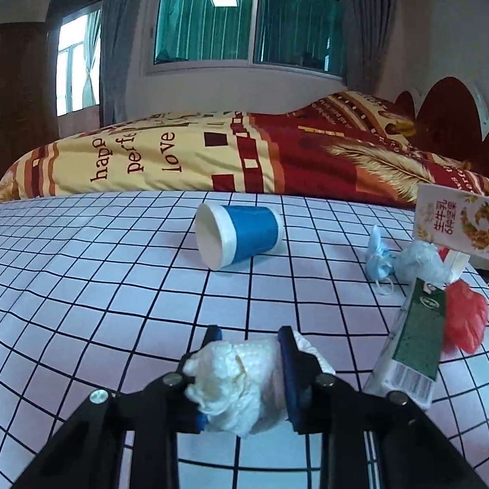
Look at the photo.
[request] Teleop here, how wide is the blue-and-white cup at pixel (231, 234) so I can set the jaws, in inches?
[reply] 2.4
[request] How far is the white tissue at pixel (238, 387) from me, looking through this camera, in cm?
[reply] 8.2
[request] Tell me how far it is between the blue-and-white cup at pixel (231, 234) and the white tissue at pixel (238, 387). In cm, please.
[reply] 17.3
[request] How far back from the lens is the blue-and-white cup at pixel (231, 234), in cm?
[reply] 23.6
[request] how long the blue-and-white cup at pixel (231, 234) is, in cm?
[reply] 9.8
